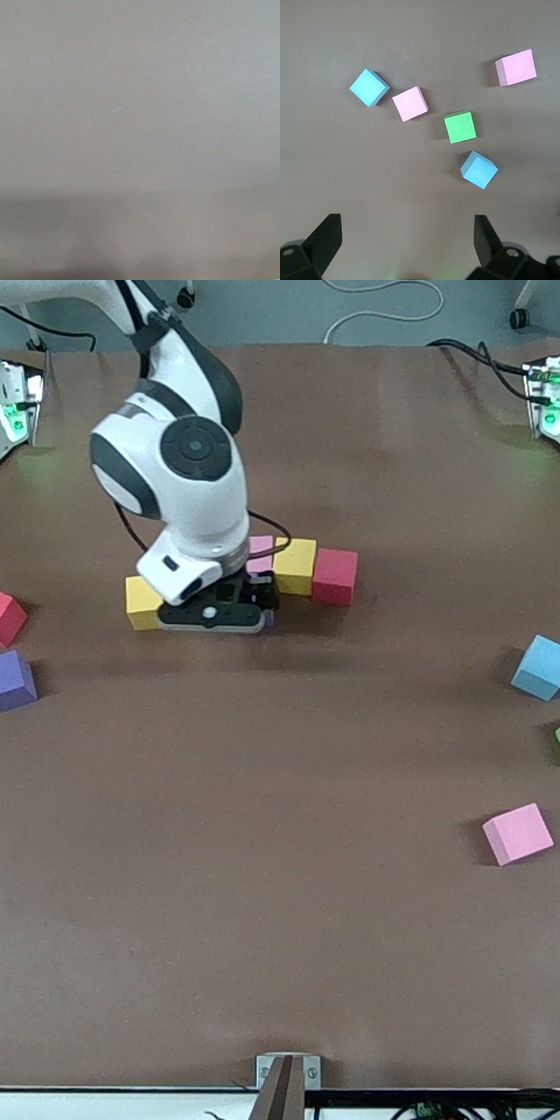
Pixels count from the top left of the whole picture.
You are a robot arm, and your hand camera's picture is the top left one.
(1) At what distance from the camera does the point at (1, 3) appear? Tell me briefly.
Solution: Roughly 25.5 centimetres.
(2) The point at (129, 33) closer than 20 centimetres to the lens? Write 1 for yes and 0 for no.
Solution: 0
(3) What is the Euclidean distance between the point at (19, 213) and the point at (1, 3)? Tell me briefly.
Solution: Approximately 14.8 centimetres.
